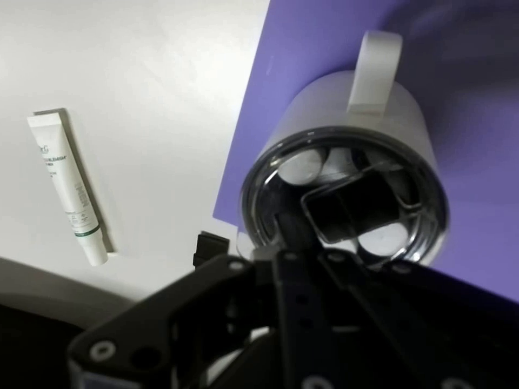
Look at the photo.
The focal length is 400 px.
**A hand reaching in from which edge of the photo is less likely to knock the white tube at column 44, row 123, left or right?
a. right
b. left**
a.

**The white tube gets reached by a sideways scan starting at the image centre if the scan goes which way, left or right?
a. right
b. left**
b.

